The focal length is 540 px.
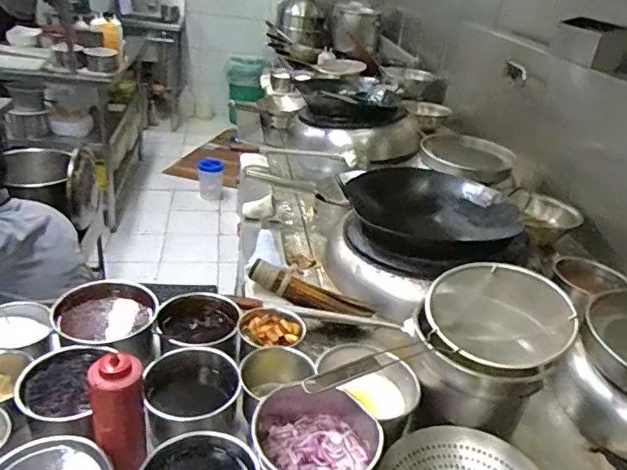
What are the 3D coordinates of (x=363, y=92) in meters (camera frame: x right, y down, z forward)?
(0.223, -0.629, 2.373)

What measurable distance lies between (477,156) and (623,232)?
54.8cm

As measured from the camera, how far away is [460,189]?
1.504m

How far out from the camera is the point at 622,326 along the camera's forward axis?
111.3cm

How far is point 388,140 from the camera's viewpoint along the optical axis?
6.979ft

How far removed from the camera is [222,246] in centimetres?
292.5

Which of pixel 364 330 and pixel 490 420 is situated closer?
pixel 490 420

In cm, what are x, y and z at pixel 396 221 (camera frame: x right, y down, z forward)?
(22.6, -3.7, 146.2)

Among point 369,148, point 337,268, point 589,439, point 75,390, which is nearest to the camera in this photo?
point 75,390

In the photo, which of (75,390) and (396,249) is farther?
(396,249)

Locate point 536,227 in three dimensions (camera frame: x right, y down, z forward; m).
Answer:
(0.607, -0.020, 1.463)

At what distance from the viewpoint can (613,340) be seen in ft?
3.669

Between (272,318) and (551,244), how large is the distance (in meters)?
1.040

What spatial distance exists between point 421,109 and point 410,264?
1.533m

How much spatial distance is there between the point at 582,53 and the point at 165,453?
5.281ft

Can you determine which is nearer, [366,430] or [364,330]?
[366,430]

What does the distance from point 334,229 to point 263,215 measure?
0.207m

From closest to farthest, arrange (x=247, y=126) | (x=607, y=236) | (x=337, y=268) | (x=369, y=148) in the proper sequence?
(x=337, y=268)
(x=607, y=236)
(x=369, y=148)
(x=247, y=126)

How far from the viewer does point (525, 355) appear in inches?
33.91

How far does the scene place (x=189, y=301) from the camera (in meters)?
1.054

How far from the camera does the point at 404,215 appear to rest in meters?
1.470

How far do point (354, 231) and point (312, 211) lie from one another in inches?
15.61

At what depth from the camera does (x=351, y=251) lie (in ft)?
4.401
